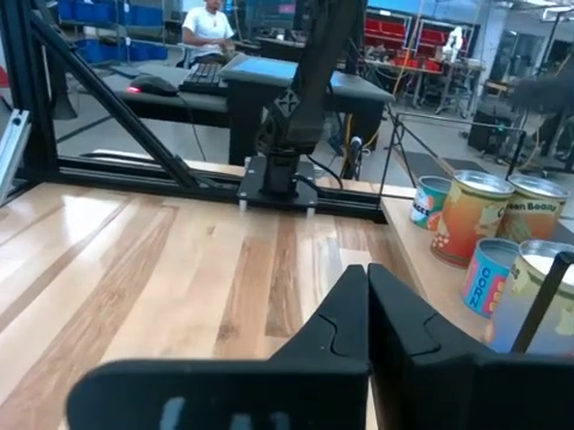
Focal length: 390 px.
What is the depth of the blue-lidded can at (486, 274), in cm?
39.5
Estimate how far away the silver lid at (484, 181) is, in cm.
42.9
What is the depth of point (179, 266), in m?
0.455
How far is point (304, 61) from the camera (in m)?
0.524
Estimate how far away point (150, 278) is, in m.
0.426
